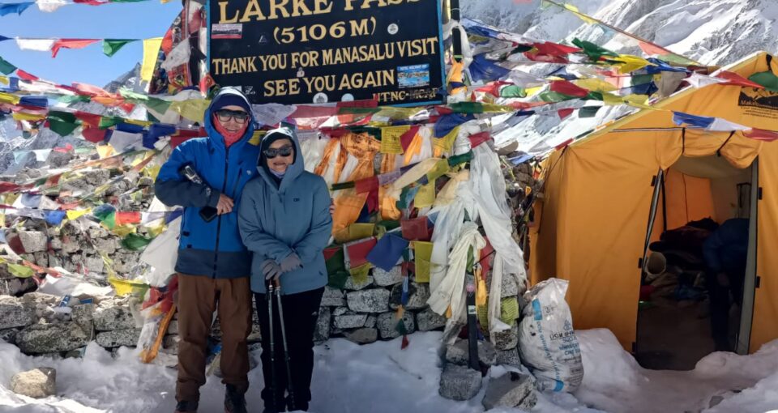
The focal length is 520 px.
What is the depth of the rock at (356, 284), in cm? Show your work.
Opposite edges: (344, 283), (373, 282)
True span ≈ 24.3 cm
Span in the image = √((373 - 344)² + (283 - 282)²) = 29 px
Distance from the camera = focal length · true span / span in the image = 520 · 24.3 / 29 = 435.7 cm
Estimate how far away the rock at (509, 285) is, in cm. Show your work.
Opposite edges: (509, 273), (509, 296)
True span ≈ 19.0 cm
Span in the image = 296 - 273 = 23 px
Distance from the camera = focal length · true span / span in the image = 520 · 19.0 / 23 = 429.6 cm
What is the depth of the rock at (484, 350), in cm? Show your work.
Opposite edges: (445, 351), (496, 353)
True span ≈ 39.7 cm
Span in the image = √((496 - 445)² + (353 - 351)²) = 51 px
Distance from the camera = focal length · true span / span in the image = 520 · 39.7 / 51 = 404.8 cm
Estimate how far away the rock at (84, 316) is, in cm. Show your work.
Opposite edges: (83, 303), (83, 329)
True span ≈ 21.4 cm
Span in the image = 329 - 303 = 26 px
Distance from the camera = focal length · true span / span in the image = 520 · 21.4 / 26 = 428.0 cm
